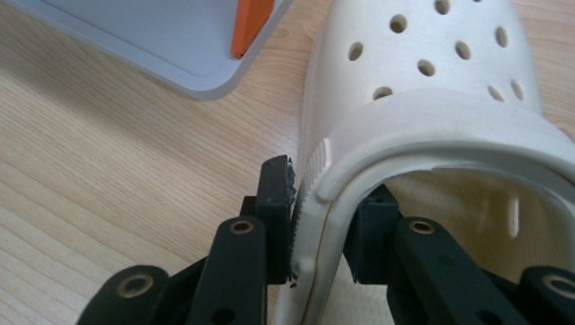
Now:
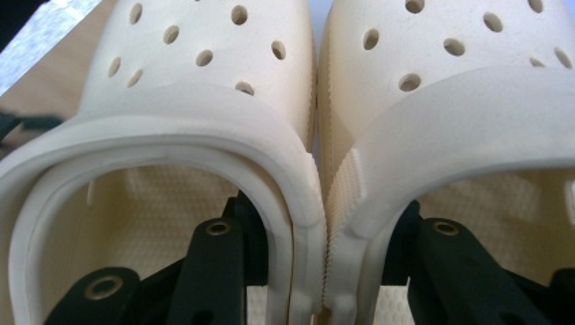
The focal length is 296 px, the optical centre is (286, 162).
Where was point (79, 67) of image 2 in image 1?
out of view
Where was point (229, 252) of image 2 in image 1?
on the gripper
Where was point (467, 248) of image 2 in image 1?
on the gripper
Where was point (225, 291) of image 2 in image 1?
on the gripper
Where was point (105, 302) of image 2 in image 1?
on the gripper
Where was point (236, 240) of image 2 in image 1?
on the gripper
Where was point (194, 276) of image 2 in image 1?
on the gripper
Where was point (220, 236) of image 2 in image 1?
on the gripper
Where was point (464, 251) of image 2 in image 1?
on the gripper
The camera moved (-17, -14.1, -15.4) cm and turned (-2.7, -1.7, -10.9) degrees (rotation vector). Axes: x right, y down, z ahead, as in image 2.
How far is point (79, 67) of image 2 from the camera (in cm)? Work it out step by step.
In image 1: out of view, so can't triangulate
Depth ~ 40.5 cm
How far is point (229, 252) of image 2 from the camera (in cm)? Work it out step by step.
In image 1: it moves with the camera, so can't triangulate
Depth ~ 6.4 cm
